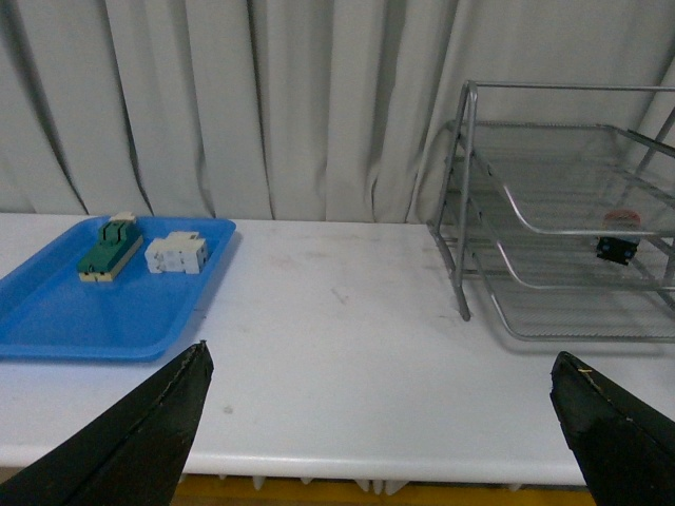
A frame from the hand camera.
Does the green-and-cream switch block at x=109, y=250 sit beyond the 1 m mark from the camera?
No.
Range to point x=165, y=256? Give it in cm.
Roughly 61.0 cm.
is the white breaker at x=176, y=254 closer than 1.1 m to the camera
Yes.
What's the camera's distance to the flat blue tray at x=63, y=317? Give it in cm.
Roughly 53.3 cm.
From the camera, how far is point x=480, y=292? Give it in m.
Roughly 0.588 m.
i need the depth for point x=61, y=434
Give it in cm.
Roughly 38.7 cm.
